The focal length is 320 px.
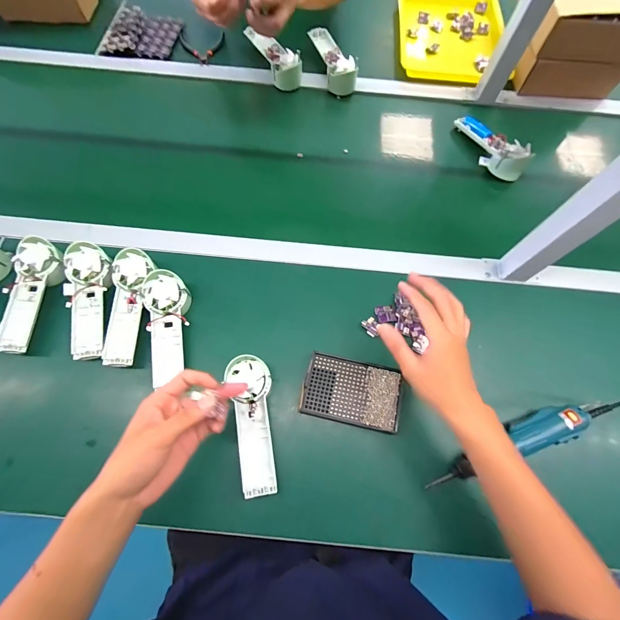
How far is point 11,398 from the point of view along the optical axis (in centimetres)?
50.7

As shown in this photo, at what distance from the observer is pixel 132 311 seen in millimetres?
490

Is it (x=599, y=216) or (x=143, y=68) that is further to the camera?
(x=143, y=68)

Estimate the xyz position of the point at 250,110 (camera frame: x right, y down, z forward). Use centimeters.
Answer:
(-14.6, -48.4, 78.8)

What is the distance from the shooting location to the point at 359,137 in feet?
2.528

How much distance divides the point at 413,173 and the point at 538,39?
1.002ft

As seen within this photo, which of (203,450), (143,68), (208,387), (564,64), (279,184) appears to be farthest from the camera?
(279,184)

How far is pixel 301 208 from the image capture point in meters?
0.970

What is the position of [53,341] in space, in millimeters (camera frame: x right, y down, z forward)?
(-400, 49, 506)

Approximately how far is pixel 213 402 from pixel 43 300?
0.378 m

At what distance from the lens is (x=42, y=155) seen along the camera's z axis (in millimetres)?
1052

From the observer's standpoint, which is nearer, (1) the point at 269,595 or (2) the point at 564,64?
(1) the point at 269,595

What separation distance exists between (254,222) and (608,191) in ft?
2.720

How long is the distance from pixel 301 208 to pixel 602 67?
71.7cm

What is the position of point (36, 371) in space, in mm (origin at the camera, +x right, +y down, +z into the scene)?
(-447, 100, 530)

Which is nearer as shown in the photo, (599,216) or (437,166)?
(599,216)

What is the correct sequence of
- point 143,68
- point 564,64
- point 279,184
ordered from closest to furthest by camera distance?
point 564,64 < point 143,68 < point 279,184

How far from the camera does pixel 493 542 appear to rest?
0.398 m

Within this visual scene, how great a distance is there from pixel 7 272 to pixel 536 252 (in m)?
0.829

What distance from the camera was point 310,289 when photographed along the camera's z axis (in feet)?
1.773

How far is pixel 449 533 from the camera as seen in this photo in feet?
1.390

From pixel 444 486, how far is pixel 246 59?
0.972 meters

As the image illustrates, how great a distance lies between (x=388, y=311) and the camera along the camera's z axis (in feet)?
1.691
